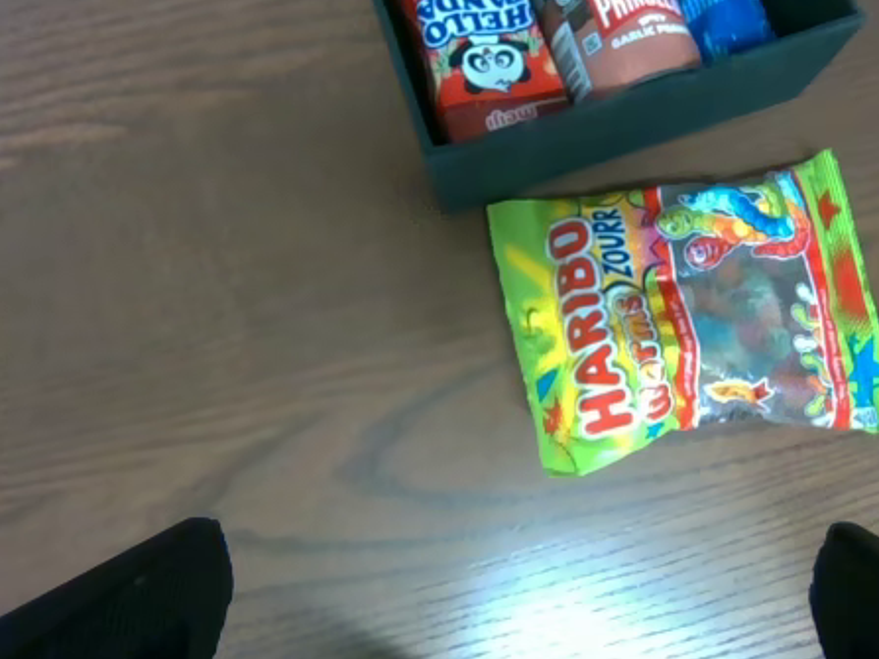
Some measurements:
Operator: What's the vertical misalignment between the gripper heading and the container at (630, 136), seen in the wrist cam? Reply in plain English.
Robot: Jog 0.018 m up.
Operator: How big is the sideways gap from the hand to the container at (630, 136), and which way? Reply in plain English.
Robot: Probably 0.056 m right.
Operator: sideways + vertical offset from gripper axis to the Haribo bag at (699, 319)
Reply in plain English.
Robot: Move 0.085 m right and 0.055 m down.
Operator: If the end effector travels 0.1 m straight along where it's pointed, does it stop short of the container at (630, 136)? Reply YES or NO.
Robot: YES
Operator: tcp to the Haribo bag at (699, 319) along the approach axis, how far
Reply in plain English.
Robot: Approx. 0.199 m.
